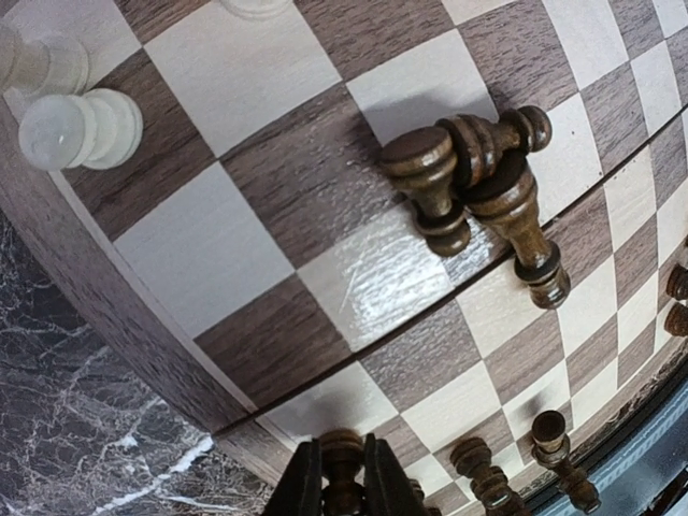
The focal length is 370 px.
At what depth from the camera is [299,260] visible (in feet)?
0.27

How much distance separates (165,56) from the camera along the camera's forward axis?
6.1 cm

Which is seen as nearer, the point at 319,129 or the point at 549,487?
the point at 319,129

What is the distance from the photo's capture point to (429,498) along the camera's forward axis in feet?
0.43

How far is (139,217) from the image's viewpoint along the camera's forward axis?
7.1 cm

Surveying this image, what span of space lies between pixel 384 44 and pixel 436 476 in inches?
5.77

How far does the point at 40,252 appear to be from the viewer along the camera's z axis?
2.69 inches

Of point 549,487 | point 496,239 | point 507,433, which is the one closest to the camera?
point 496,239

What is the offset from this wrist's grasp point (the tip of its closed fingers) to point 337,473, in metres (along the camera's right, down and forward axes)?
(-0.002, -0.007, -0.021)

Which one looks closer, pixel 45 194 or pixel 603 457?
pixel 45 194

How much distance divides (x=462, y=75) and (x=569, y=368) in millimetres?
115

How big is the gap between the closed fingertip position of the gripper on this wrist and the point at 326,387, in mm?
20

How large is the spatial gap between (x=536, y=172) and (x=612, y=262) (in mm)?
54

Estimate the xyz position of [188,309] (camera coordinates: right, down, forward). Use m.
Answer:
(-0.034, 0.011, 0.081)

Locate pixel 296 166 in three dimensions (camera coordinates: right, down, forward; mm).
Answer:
(-8, -19, 75)

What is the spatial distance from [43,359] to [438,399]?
14.0 cm

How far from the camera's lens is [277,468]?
10.5cm

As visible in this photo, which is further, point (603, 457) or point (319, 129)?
point (603, 457)

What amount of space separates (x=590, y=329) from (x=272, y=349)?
0.378 ft

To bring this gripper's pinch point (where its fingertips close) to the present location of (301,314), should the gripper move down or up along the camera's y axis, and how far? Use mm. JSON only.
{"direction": "up", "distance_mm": 41}

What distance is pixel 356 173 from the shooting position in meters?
0.08

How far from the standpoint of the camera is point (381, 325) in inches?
3.63

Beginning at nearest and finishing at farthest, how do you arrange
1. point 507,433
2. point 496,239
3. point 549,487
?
point 496,239 → point 507,433 → point 549,487

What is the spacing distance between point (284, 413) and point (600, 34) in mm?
145

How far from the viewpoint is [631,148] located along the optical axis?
91 mm

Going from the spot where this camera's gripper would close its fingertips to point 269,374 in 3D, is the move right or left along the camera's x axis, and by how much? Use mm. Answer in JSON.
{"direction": "left", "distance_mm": 19}

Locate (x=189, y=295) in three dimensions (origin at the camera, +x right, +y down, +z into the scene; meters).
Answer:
(-0.033, 0.008, 0.079)
